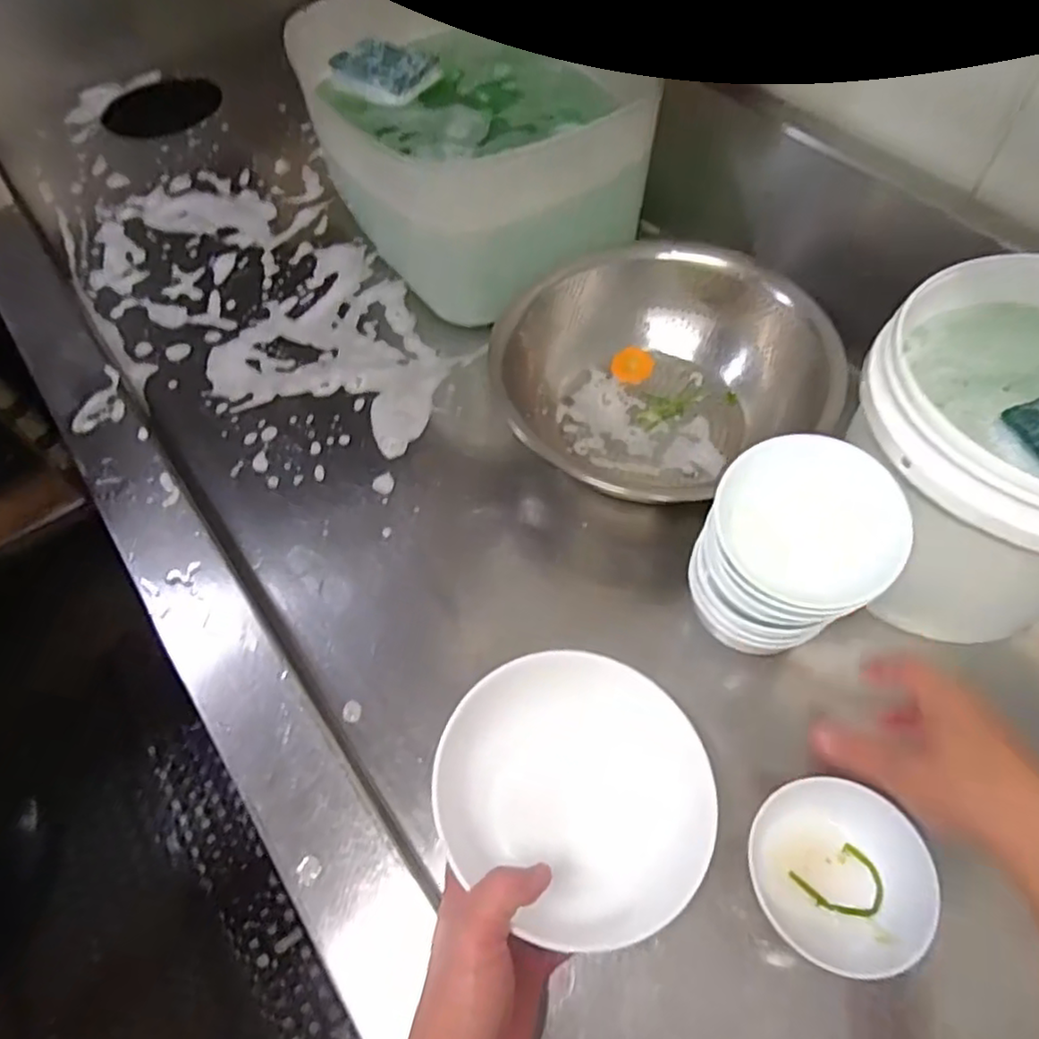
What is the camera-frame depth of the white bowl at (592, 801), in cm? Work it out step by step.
Edge pixels: (574, 650), (574, 954)
Physical size across the line of sight ≈ 19.8 cm
Apparent size = 954 - 650 = 304 px
Focal length ≈ 670 px
Depth = focal length × physical size / apparent size = 670 × 19.8 / 304 = 43.6 cm
